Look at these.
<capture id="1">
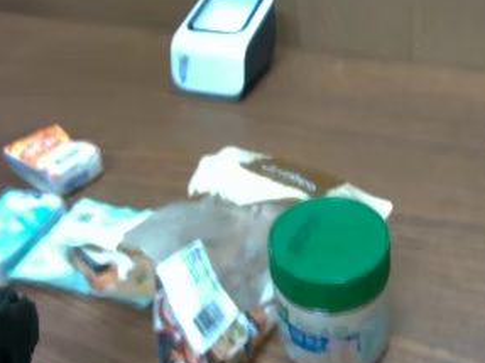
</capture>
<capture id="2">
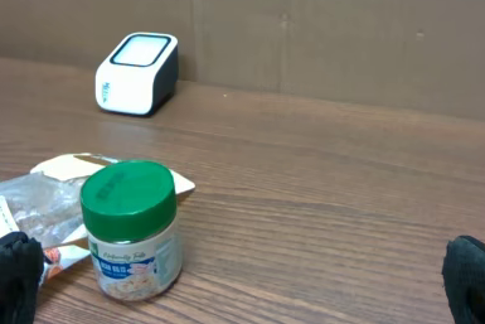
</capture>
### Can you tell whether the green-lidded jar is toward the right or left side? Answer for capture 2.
left

